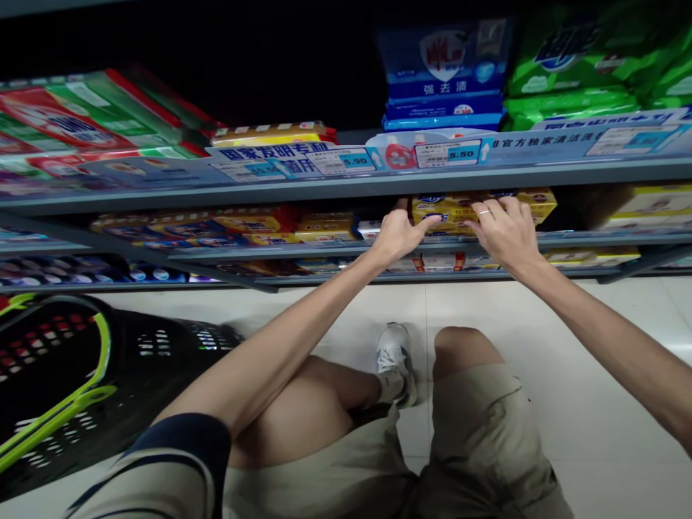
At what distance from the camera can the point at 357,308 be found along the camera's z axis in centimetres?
81.2

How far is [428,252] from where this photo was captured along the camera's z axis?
1.808ft

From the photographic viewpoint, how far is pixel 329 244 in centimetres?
50.8

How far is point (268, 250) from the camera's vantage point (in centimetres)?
59.7

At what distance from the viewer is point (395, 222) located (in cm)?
33.0

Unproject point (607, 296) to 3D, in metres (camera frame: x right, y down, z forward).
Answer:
(0.900, 0.179, 0.545)

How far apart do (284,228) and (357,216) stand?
141 mm

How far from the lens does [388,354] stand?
62.2cm

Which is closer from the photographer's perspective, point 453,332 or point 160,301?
point 453,332

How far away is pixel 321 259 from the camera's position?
0.680 m

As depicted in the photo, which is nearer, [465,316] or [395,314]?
[465,316]

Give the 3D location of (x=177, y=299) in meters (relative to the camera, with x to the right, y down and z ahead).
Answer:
(-0.652, 0.220, 1.226)

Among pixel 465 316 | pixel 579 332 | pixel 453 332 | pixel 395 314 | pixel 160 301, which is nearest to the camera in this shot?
pixel 579 332

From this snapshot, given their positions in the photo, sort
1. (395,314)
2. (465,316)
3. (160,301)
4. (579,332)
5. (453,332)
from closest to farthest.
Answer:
1. (579,332)
2. (453,332)
3. (465,316)
4. (395,314)
5. (160,301)

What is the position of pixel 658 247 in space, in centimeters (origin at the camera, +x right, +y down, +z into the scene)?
(76.0, -4.2, 34.2)

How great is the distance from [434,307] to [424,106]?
2.289ft

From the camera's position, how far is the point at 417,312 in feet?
2.406

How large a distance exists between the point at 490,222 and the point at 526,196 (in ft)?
0.339

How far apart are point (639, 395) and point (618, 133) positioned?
352 millimetres

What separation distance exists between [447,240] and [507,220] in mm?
166

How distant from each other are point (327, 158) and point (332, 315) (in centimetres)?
23.4

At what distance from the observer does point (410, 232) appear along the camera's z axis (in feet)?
1.059

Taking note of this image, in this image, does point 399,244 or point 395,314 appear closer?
point 399,244
